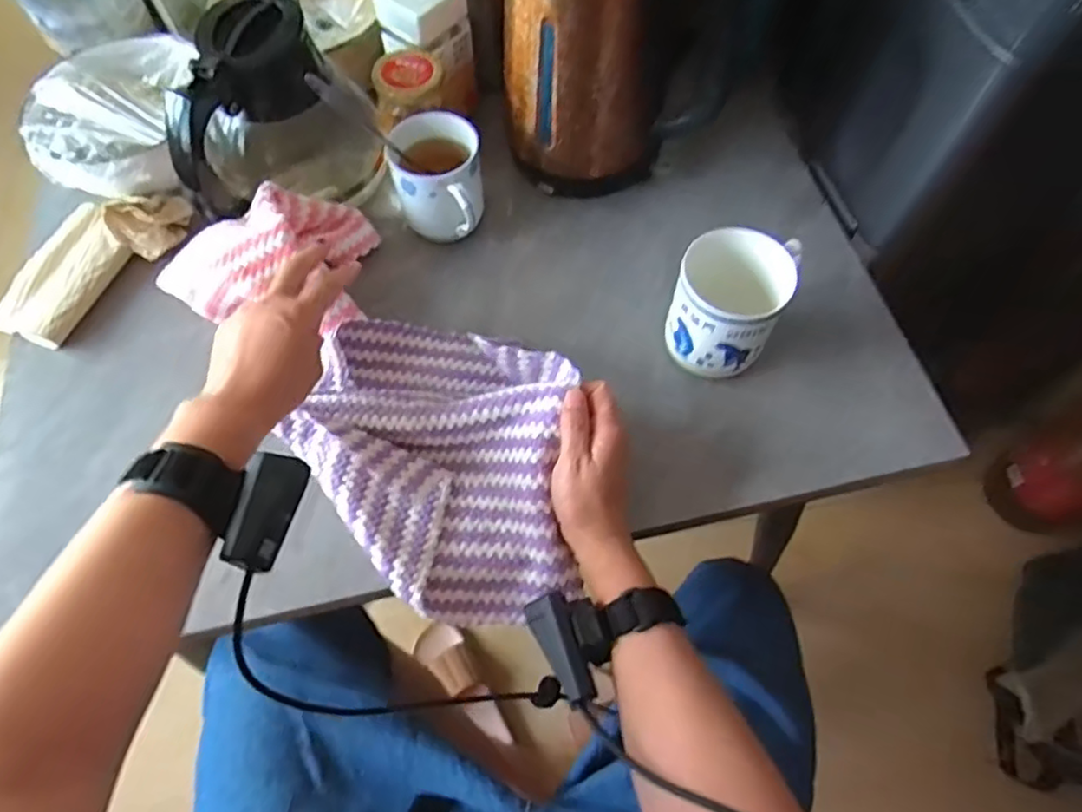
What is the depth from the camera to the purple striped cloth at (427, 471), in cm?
49.8
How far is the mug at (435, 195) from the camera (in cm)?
58.4
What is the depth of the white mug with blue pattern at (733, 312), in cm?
52.0
